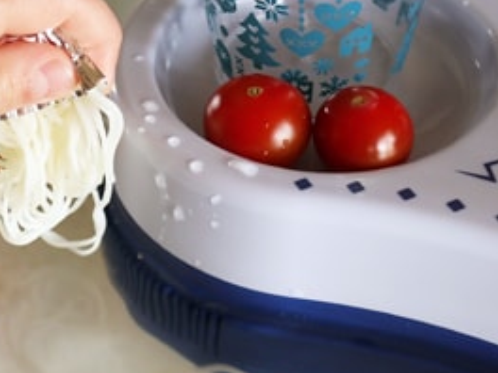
**Give the depth of the red tomato near (259,119) relative to the camera. Answer in inches. No need to be exact.**
26

